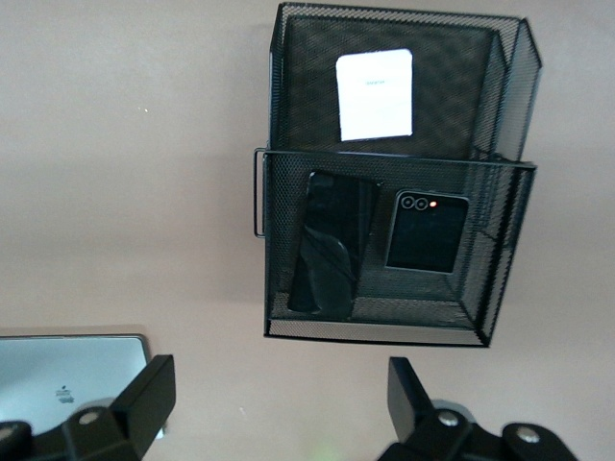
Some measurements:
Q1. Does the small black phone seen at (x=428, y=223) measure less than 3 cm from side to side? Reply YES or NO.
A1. NO.

